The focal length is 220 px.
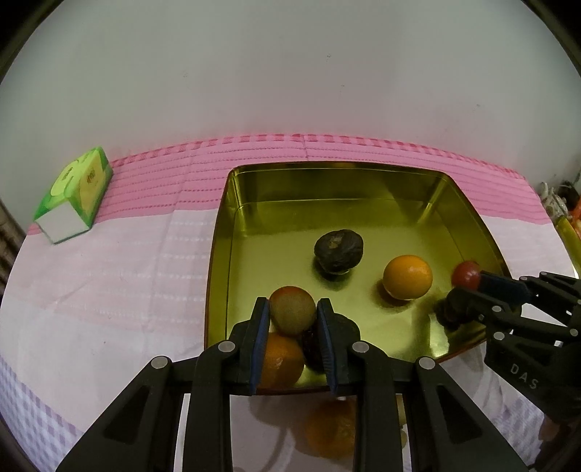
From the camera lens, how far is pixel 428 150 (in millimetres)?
316

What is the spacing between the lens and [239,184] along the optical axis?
0.659 feet

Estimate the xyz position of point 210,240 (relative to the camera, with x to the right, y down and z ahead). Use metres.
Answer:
(-0.076, -0.005, 0.201)

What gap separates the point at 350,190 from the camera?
0.225m

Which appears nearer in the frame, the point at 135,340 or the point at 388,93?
the point at 135,340

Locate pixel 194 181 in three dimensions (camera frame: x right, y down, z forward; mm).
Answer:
(-121, -80, 253)

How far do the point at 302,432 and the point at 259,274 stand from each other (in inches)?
5.02

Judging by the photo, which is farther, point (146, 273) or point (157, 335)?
point (146, 273)

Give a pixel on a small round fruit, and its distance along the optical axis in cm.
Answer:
(292, 309), 11.3 cm

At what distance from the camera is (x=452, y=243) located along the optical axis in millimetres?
204

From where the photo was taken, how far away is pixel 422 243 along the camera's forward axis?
0.203 meters

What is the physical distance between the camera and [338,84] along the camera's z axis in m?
0.255

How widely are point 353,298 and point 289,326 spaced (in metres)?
0.076

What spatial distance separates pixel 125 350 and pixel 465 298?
0.270 m

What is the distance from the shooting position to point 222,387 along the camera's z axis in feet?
0.188

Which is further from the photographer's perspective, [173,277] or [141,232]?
[141,232]

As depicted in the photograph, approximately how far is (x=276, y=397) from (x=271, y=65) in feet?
1.191

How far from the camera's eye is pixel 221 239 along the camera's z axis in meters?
0.155

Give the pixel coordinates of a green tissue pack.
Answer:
[74, 194]
